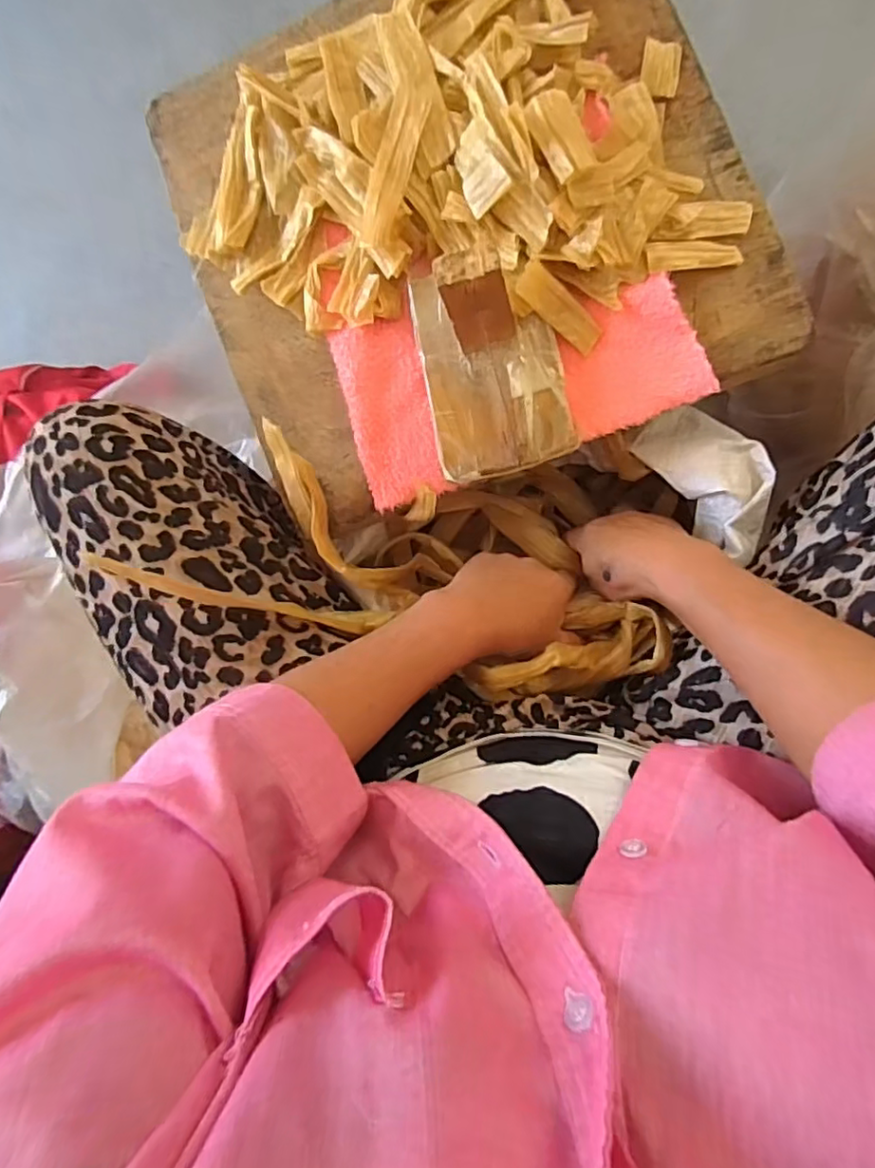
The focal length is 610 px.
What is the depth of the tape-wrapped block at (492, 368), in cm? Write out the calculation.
Endpoints: (468, 251), (516, 473)
Real size ≈ 13.9 cm
Apparent size = sqrt((516 - 468)^2 + (473 - 251)^2) = 227 px
Distance from the camera = focal length * real size / apparent size = 610 * 13.9 / 227 = 37.4 cm
